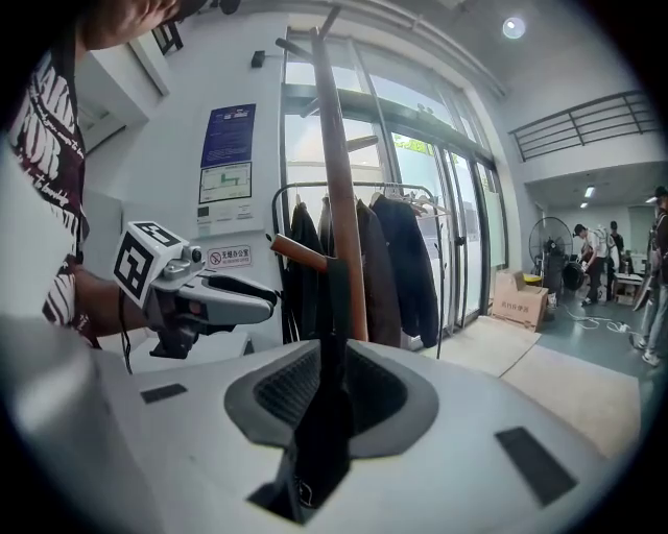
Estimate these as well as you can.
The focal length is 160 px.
### How far are the spot at (402, 255) and the spot at (437, 135) from each other (m)? Leave out the unit.
1.98

### What's the distance from my viewpoint to the spot at (216, 226) (m)? Leave out the unit.
0.69

### How much distance separates the camera from the spot at (469, 257) (m)? Leave out the unit.
1.66

### distance from camera to the spot at (225, 196) (m)? Leave out the unit.
0.68

### Can you see whether the spot at (362, 155) or the spot at (402, 255) is farther from the camera?
spot at (362, 155)

### distance from the spot at (362, 155) to the spot at (216, 226) (m)? Leave out the unit.
1.31

